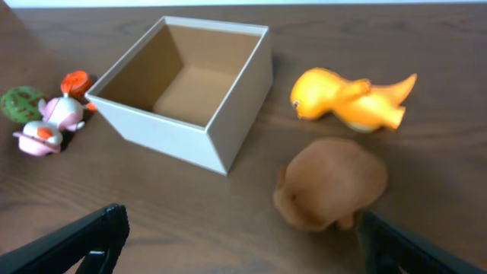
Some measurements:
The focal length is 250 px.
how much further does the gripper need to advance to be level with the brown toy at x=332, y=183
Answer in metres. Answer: The brown toy at x=332, y=183 is 0.117 metres ahead.
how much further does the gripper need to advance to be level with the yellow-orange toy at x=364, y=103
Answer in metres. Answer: The yellow-orange toy at x=364, y=103 is 0.211 metres ahead.
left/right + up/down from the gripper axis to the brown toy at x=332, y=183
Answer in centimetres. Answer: Shift 8.3 centimetres right and 6.2 centimetres down.
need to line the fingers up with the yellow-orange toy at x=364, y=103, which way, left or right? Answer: right
